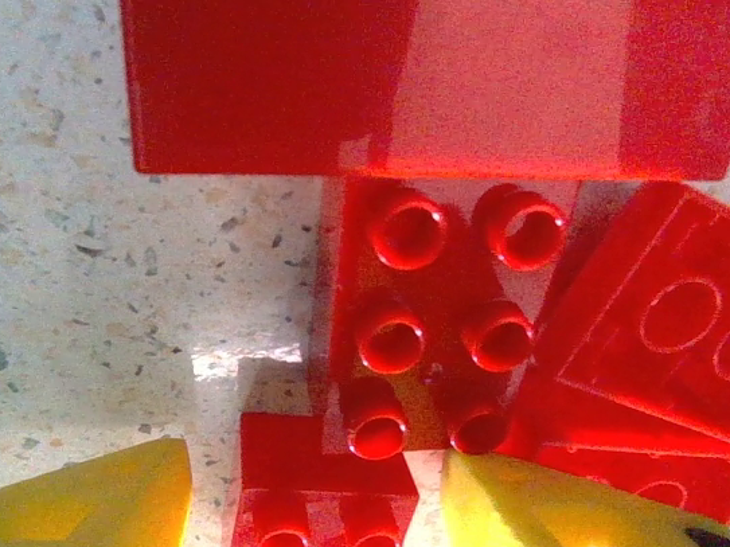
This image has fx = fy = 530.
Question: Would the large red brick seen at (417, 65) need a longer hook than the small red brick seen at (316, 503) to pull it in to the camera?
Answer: No

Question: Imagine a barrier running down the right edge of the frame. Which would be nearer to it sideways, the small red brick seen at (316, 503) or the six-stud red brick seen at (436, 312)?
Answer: The six-stud red brick

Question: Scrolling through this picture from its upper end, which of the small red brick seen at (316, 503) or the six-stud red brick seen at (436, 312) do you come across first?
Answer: The six-stud red brick

